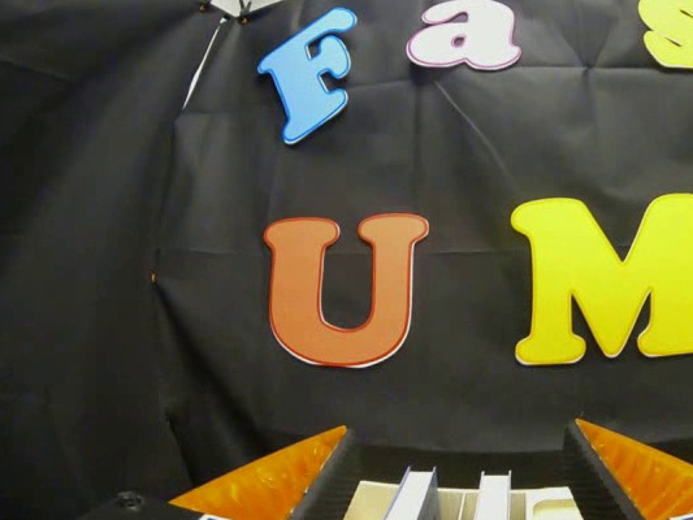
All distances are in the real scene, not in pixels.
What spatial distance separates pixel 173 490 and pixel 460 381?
0.645 meters

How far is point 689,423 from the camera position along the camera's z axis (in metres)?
0.406

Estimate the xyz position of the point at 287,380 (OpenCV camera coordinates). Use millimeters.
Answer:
(-107, 223, 659)

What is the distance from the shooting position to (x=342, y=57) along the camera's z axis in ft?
2.429

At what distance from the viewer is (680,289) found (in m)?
0.443

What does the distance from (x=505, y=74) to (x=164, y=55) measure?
2.425ft

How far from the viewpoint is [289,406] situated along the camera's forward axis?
0.656 meters

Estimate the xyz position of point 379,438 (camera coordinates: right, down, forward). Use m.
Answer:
(0.035, 0.323, 0.603)

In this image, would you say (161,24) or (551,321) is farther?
(161,24)

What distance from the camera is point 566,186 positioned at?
535 mm

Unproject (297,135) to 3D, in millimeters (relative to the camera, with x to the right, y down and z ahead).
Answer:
(-104, -260, 744)

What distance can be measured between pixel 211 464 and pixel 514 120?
0.917 metres

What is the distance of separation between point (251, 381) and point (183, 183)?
43.0 centimetres

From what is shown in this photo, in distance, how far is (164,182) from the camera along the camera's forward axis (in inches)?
30.27

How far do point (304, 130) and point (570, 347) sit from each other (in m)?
0.623

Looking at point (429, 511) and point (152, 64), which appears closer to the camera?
point (429, 511)

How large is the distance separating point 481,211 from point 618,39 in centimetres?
46.4

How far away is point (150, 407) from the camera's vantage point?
2.255 feet

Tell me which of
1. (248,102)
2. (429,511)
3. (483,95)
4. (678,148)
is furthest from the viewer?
(248,102)

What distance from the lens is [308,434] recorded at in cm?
64.4

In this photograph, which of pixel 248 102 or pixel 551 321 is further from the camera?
pixel 248 102

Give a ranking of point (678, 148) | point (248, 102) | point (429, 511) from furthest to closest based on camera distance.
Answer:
1. point (248, 102)
2. point (678, 148)
3. point (429, 511)

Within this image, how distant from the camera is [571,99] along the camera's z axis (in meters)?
0.550
